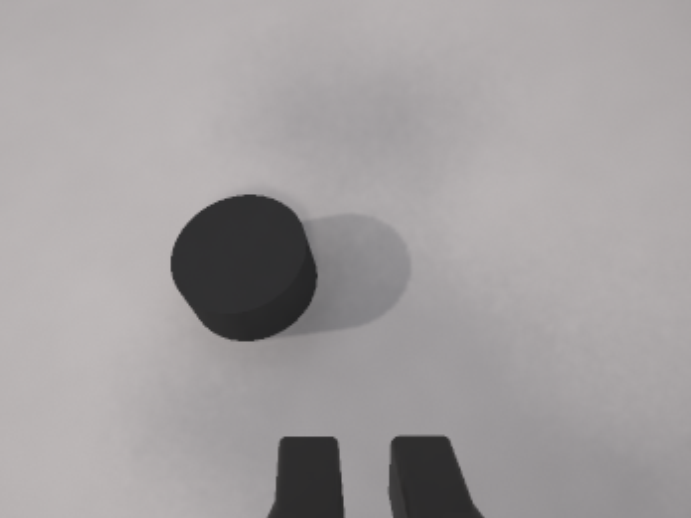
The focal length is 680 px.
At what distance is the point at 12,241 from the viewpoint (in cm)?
22.9

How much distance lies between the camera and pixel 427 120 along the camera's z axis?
23.1 cm

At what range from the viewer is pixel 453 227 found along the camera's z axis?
207mm

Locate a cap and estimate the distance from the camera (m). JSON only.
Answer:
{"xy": [245, 266], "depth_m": 0.188}

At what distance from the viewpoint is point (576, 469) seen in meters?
0.165

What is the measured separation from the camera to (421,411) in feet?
0.584

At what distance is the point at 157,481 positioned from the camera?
177 millimetres

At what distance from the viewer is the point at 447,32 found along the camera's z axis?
0.251m

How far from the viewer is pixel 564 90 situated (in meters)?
0.229
